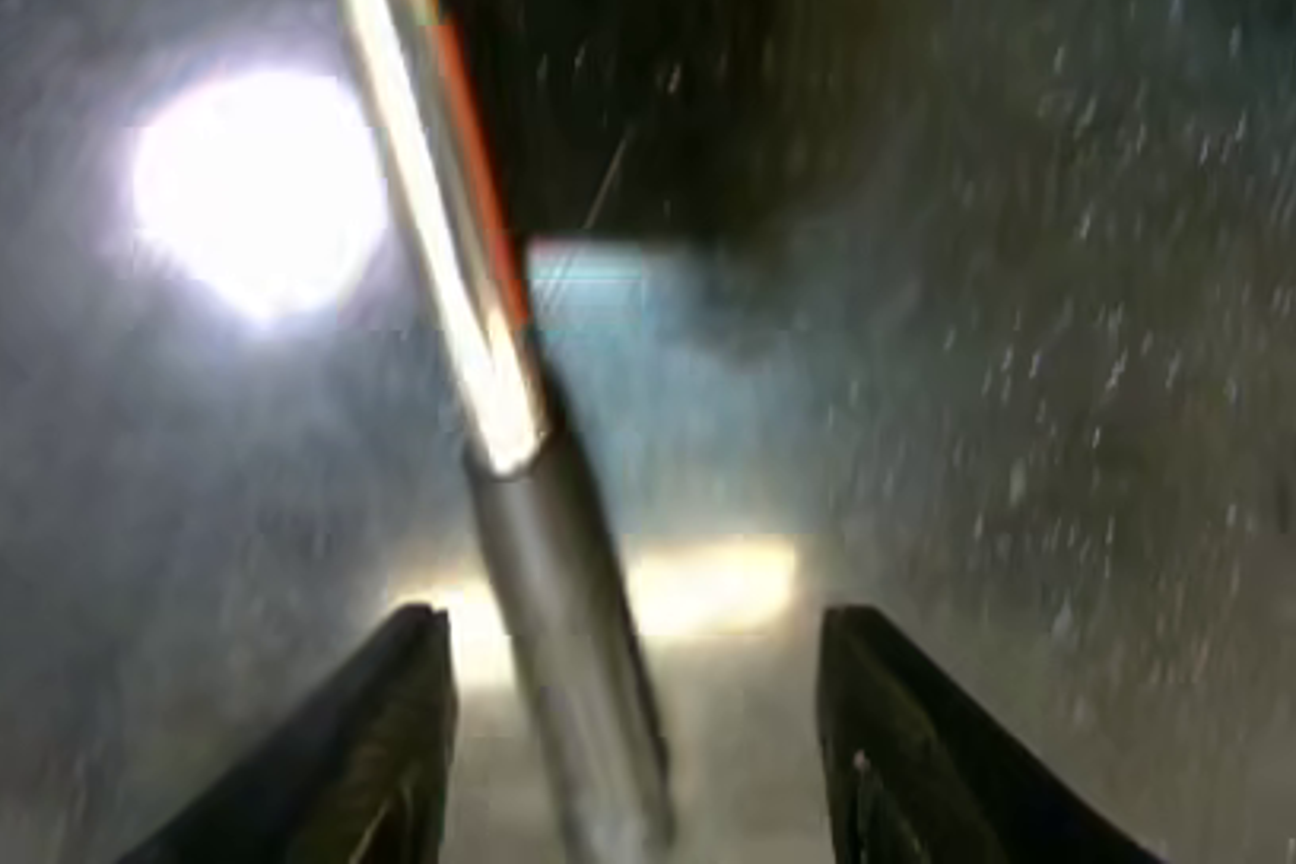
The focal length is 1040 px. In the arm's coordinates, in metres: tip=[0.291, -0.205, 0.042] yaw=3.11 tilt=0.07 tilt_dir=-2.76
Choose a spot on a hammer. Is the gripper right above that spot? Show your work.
Hammer: at (459, 293)
Spot straight below the gripper: (625, 414)
Error right in the image ≈ -0.020 m
Error up in the image ≈ 0.017 m
Image right, in the arm's axes = (cos(yaw), sin(yaw)) = (cos(3.11), sin(3.11)) = (-1.000, 0.032)
Image up, in the arm's axes = (-sin(yaw), cos(yaw)) = (-0.032, -1.000)
Move = error right * image right + error up * image up = -0.020 * (-1.000, 0.032) + 0.017 * (-0.032, -1.000) = (0.019, -0.018) m
Goal = tip + move = (0.291, -0.205) + (0.019, -0.018) = (0.310, -0.223) m
Distance to move = sqrt(0.019^2 + (-0.018)^2) = 0.026 m
Lined up (within 0.02 m)? 0.026 >= 0.02, so no
